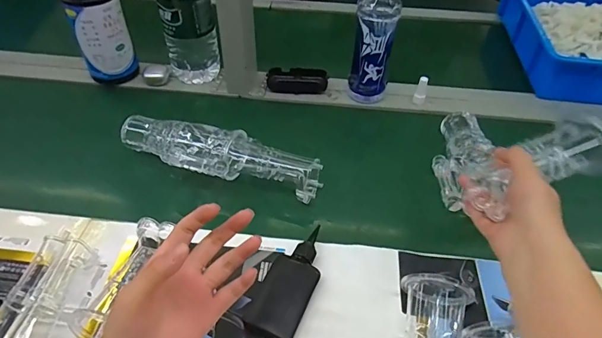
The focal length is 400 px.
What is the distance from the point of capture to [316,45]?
1.051 m

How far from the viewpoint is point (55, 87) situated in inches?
29.71

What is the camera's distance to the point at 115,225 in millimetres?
520

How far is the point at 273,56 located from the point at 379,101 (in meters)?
0.438

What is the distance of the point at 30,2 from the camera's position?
1223 millimetres

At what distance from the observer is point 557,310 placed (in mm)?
293

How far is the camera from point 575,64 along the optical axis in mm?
687

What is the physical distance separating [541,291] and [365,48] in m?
0.454

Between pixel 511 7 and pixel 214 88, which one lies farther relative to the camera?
pixel 511 7

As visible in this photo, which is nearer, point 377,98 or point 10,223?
point 10,223

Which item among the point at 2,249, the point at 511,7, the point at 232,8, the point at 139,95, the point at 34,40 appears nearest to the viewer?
the point at 2,249

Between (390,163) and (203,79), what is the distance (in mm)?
379

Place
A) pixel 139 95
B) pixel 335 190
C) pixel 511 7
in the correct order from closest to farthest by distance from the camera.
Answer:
1. pixel 335 190
2. pixel 139 95
3. pixel 511 7

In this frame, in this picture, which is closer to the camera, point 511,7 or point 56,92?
point 56,92

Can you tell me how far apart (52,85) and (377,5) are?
60.9 centimetres

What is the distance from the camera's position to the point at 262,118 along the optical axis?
30.92 inches

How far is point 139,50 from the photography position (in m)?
0.995

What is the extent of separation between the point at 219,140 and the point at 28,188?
470 mm

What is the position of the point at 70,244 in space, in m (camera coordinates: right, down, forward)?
(-0.252, 0.082, 0.437)

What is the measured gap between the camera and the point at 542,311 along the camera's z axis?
300 mm

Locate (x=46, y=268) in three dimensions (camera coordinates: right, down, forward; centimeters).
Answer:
(-27.2, 10.7, 42.6)

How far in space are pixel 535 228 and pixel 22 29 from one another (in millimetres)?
1553

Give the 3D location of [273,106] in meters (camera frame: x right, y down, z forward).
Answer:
(-0.052, -0.121, 0.775)
